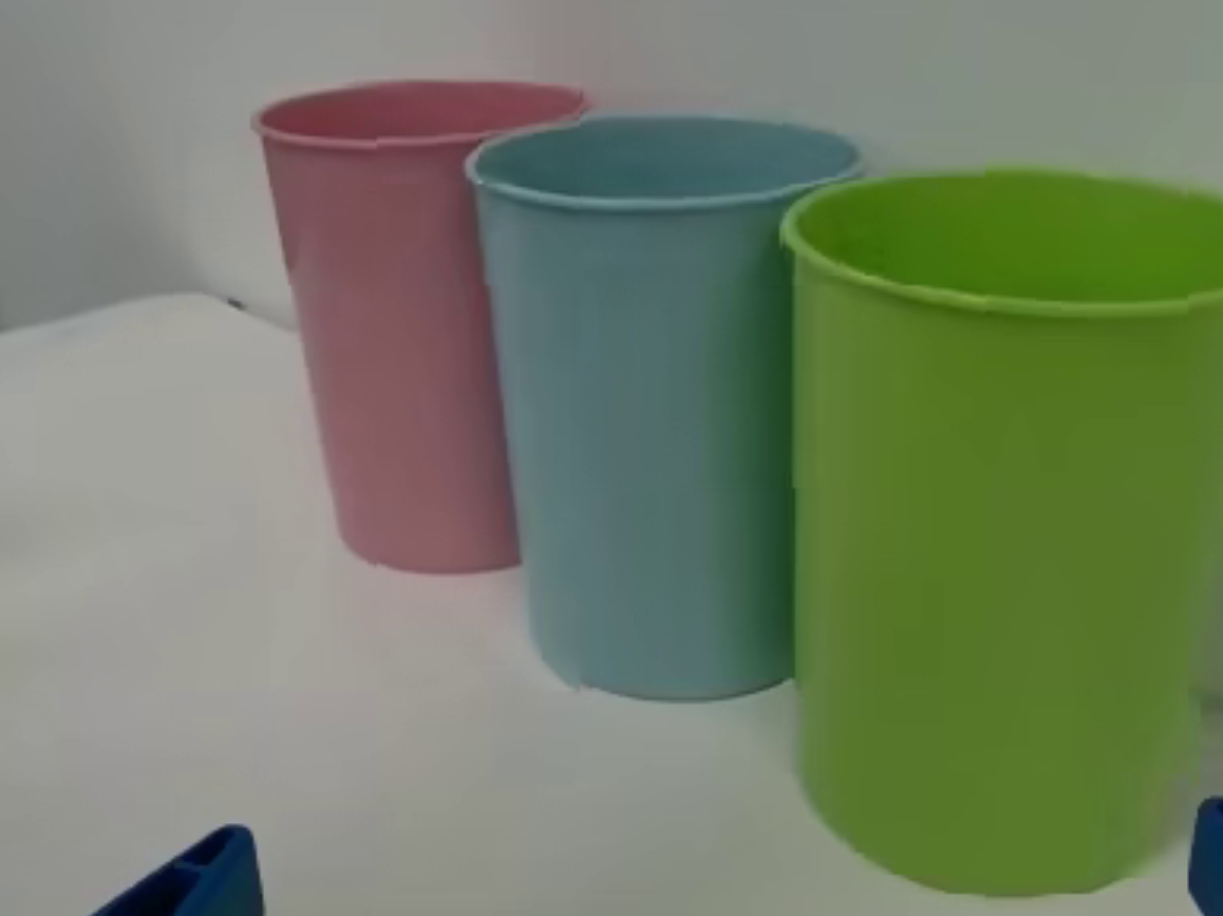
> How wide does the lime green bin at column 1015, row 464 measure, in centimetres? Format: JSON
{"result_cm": 14.0}
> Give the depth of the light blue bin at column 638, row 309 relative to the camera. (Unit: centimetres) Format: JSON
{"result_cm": 45.7}
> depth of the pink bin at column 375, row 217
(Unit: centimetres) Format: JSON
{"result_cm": 55.3}
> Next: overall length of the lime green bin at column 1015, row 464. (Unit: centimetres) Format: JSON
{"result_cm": 26.1}
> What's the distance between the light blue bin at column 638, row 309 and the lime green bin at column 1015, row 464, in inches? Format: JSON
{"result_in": 6.4}
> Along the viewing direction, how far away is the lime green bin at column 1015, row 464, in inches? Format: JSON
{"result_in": 14.2}
